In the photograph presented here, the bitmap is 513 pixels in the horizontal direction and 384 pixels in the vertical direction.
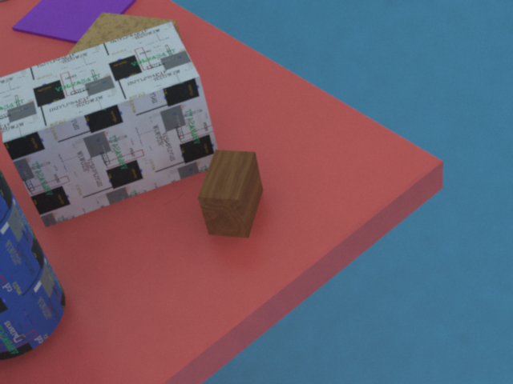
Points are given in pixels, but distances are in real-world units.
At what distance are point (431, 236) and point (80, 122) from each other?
2.905 ft

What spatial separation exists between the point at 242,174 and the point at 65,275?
0.131 m

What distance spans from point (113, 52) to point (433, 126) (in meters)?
1.010

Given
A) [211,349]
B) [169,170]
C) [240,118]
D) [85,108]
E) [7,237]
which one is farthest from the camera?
[240,118]

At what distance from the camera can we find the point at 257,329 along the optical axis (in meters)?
0.500

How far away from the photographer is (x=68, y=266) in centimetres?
53.2

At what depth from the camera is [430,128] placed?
57.88 inches

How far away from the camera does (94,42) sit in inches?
26.19

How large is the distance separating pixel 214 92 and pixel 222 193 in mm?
149

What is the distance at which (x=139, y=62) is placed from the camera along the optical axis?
53.7 cm

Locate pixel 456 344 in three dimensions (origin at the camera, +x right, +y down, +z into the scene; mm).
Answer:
(281, 215, 1160)

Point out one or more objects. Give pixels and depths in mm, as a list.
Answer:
- block (231, 194): 505 mm

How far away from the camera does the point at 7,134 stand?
0.506m

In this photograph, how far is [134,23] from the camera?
2.218 feet

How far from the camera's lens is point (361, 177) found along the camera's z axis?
0.548 meters

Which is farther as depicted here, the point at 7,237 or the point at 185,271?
the point at 185,271

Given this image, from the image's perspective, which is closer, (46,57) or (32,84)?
(32,84)

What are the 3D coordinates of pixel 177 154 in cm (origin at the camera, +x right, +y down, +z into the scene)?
(-5.3, -2.5, 55.5)
